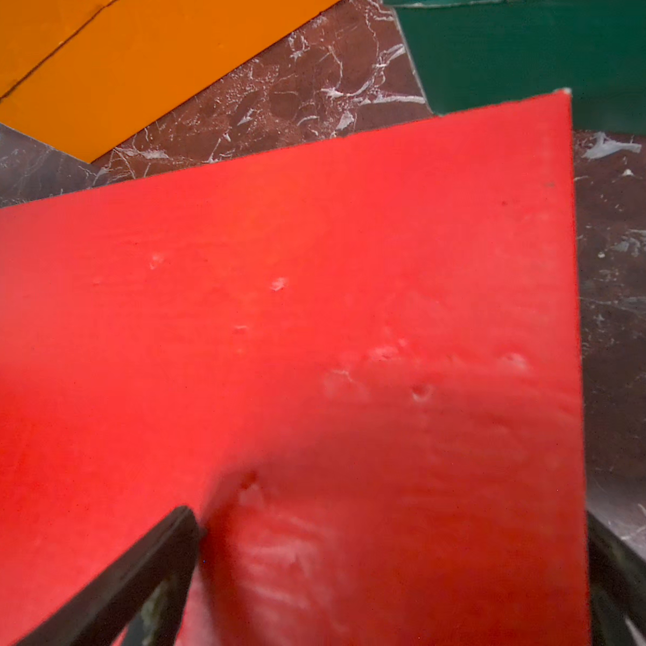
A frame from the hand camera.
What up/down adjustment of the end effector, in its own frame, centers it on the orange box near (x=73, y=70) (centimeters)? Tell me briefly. Move the gripper 12.2 cm up.
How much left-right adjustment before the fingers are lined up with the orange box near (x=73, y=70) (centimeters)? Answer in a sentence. To be in line with the orange box near (x=73, y=70), the fingertips should slide 23.3 cm to the left.
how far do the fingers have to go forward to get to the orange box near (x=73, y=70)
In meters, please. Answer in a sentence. The orange box near (x=73, y=70) lies ahead of the gripper tips, along the gripper axis, by 0.261 m.
